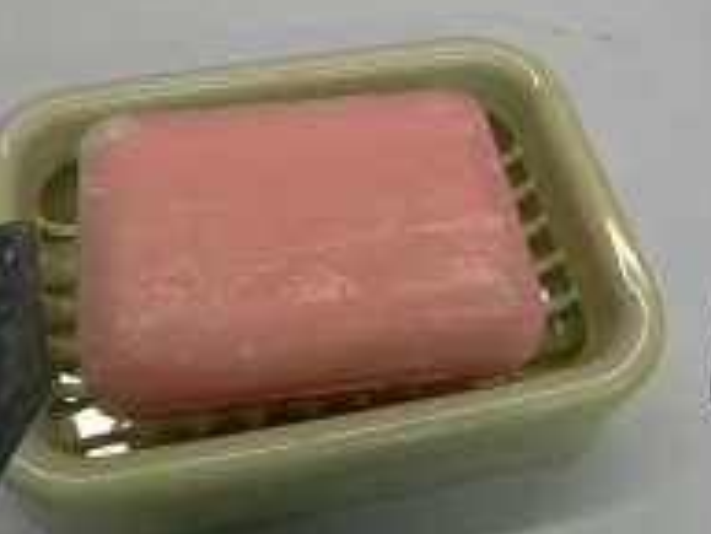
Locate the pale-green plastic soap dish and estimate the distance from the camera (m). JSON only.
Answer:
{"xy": [598, 384], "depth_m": 0.141}

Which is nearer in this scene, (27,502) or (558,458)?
(27,502)

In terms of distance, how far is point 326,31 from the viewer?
21.3 cm

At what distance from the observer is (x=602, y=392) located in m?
0.141

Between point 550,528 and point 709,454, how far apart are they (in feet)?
0.124

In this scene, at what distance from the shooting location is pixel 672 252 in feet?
0.627

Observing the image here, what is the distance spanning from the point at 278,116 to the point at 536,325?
5.8cm

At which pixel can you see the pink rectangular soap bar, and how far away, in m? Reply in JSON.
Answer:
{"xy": [307, 241], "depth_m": 0.133}

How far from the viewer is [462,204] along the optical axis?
0.453 feet

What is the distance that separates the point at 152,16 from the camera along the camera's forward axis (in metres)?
0.210

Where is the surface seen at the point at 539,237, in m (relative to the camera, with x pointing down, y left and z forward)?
(-0.006, -0.038, 0.169)

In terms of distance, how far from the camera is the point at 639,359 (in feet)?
0.471

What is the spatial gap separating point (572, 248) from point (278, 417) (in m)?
0.067

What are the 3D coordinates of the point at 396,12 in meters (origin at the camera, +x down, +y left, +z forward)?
(-0.070, -0.011, 0.219)

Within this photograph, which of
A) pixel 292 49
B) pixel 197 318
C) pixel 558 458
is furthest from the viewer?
pixel 292 49

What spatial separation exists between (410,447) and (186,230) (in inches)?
2.04

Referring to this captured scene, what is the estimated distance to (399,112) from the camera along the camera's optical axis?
0.146 m

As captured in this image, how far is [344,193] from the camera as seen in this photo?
0.451 ft
